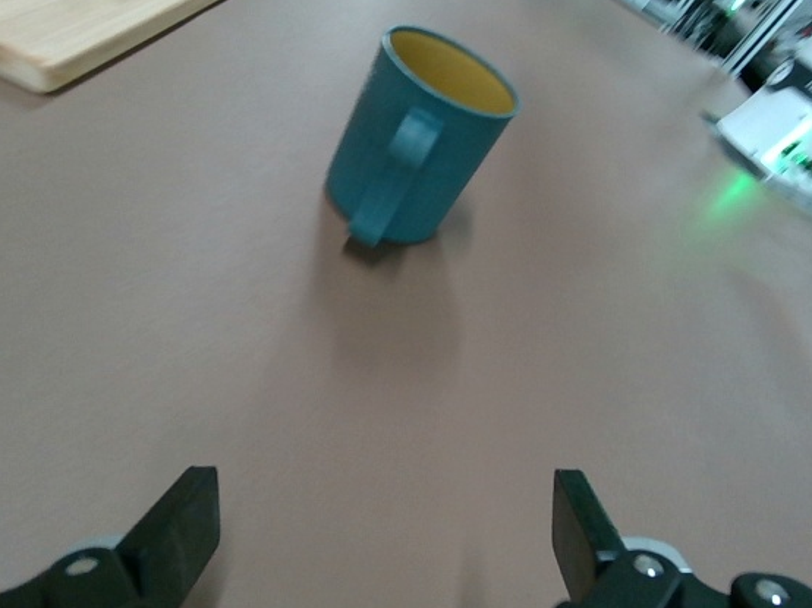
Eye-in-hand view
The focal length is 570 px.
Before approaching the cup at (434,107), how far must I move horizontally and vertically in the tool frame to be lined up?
The gripper should go 1.5cm to the right and 12.9cm up.

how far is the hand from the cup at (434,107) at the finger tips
That's about 17.6cm.

